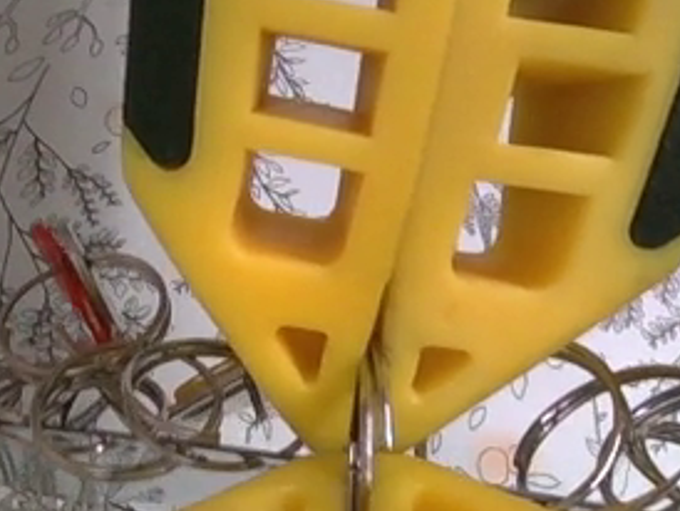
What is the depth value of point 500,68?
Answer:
7.8 cm
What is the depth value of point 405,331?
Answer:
9.0 cm
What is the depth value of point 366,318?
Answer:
8.9 cm
